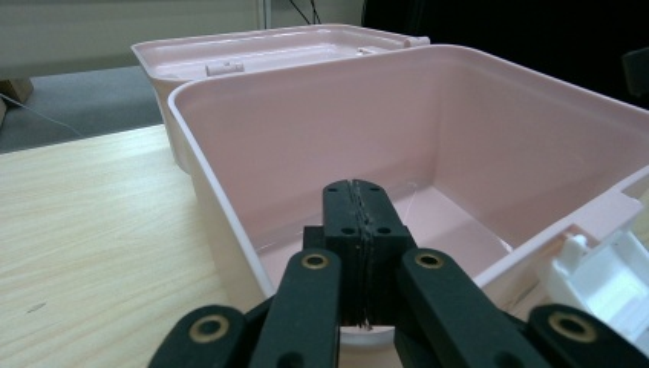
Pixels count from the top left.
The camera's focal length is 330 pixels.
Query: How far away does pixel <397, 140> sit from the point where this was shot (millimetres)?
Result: Roughly 270 mm from the viewpoint.
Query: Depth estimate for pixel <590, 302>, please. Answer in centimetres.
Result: That's 11.1 cm.
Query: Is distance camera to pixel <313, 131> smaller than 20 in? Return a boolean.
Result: true
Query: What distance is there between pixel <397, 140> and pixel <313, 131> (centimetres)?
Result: Somewhere around 8.0 cm.
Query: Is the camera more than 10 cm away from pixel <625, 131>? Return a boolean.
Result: true
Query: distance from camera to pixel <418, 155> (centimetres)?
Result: Its depth is about 29.1 cm.
